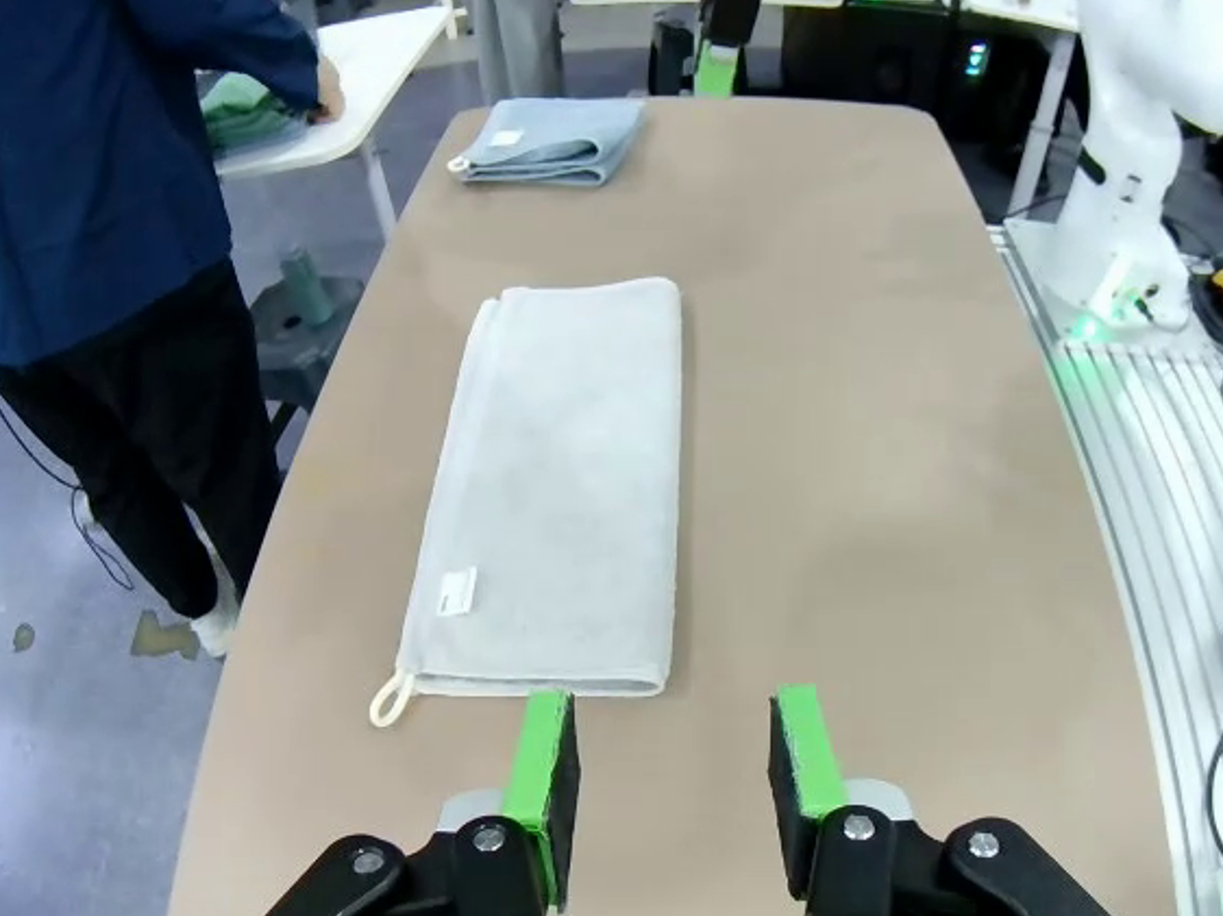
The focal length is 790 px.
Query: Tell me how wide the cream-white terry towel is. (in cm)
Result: 17.1 centimeters
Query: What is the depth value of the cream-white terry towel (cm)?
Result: 49.1 centimeters
